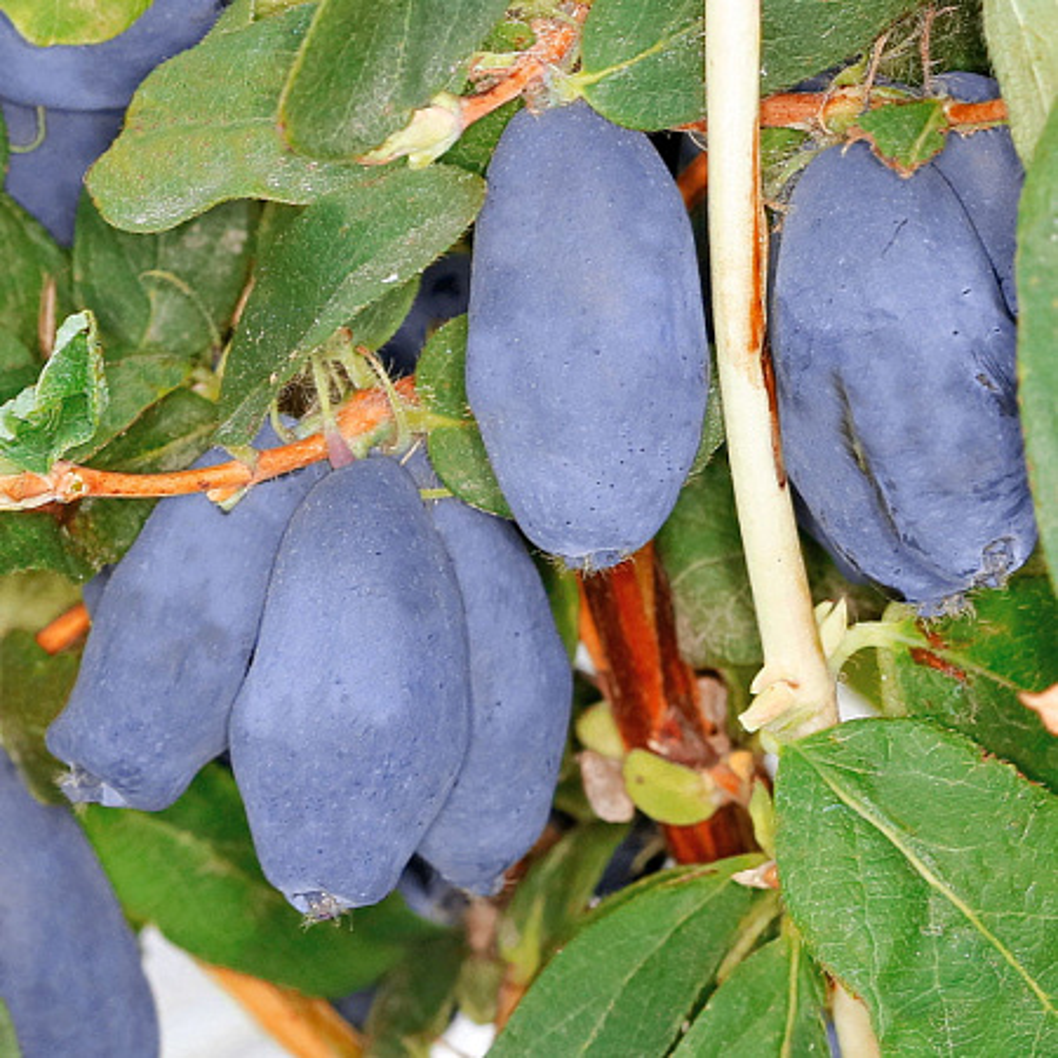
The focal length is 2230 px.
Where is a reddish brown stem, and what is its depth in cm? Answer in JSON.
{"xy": [849, 106], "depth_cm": 10.6}
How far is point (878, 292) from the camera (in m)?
0.101
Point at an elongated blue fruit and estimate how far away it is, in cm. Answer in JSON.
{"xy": [586, 335], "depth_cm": 10.2}
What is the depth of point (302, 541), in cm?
11.1
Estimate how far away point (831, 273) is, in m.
0.102
